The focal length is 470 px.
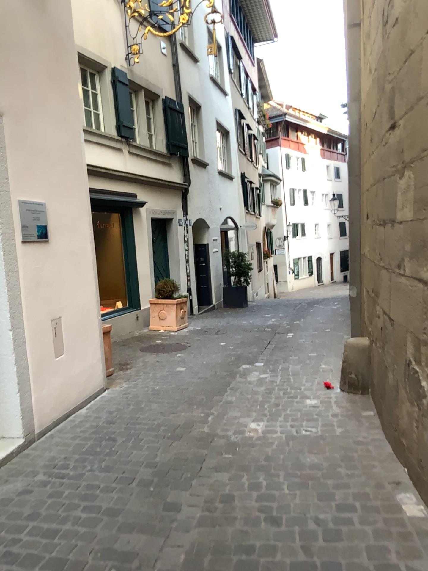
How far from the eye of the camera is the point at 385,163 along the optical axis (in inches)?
118

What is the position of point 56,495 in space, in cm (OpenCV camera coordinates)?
(-87, 119, 260)

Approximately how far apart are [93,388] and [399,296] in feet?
9.45

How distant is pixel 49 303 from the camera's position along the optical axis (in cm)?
364

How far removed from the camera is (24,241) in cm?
335

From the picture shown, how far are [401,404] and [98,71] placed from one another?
4.23 metres

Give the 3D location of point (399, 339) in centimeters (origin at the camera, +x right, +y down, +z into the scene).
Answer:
(110, 35, 280)

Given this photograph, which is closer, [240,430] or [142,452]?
[142,452]

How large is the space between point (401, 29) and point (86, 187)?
2.84 metres

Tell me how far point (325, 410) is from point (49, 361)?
2.19 metres

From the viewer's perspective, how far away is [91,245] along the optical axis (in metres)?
4.43

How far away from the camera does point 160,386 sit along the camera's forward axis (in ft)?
15.2

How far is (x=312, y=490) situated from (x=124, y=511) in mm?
989

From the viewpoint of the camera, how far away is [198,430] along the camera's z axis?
3.50 m

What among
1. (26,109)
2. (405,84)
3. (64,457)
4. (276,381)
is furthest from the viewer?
(276,381)

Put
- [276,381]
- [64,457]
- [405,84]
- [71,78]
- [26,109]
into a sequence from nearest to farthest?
[405,84] → [64,457] → [26,109] → [71,78] → [276,381]

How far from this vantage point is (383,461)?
2775mm

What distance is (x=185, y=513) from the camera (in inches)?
94.6

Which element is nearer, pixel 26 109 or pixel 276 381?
pixel 26 109

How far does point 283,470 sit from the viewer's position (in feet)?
9.12

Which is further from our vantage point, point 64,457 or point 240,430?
point 240,430

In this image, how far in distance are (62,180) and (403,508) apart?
3311 millimetres

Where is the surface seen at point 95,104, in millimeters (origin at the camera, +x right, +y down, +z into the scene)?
(-1185, -1763, 4777)
